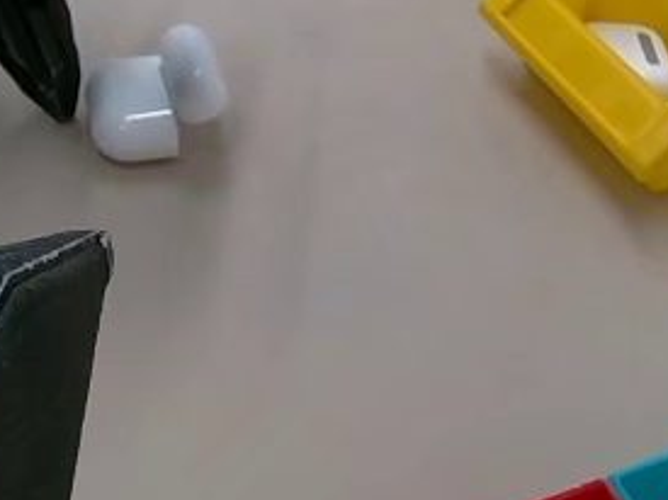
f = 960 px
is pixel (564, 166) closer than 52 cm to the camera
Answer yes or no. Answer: Yes.
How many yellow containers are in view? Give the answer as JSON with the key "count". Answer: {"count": 1}
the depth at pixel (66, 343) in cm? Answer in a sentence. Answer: The camera sees pixel (66, 343) at a depth of 8.5 cm.
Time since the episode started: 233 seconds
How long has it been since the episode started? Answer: It has been 233 seconds since the episode started.
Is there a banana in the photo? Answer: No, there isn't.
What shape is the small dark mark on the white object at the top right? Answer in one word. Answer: Oblong
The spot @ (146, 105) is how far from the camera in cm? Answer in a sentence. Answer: The distance between the lens and the spot @ (146, 105) is 35.0 cm.
